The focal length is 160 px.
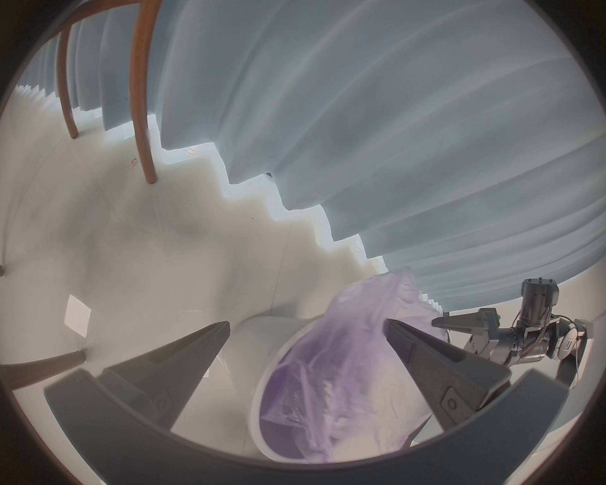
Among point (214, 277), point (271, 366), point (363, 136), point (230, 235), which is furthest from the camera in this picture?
point (230, 235)

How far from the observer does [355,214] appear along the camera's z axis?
0.475 m

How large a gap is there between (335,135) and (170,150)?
410 millimetres

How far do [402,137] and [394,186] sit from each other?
16.3 cm

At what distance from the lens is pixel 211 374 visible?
264mm

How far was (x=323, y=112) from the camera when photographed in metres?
0.288

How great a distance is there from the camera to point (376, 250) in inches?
24.75

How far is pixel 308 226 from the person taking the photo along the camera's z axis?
0.553 metres

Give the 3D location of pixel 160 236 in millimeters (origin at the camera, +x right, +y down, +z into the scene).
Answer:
(-301, -15, 280)

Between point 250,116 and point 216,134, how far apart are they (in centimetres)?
17.5

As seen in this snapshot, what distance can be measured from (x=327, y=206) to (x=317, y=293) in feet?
0.939

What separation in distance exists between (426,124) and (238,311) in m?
0.534

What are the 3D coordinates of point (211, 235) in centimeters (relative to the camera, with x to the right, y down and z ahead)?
(-21.1, -1.7, 35.3)

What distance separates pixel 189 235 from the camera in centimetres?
32.0

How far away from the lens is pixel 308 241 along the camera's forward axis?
536 mm

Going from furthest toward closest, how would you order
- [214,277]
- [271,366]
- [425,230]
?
[425,230] > [214,277] > [271,366]

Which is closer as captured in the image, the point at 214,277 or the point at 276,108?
the point at 276,108

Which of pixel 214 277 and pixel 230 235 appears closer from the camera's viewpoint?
pixel 214 277

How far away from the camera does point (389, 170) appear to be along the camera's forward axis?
36.9 cm

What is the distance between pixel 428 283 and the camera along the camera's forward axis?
0.850 m

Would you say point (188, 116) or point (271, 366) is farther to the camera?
point (188, 116)

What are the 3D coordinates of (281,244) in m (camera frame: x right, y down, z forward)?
(-0.058, 0.004, 0.467)

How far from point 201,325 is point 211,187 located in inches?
13.02
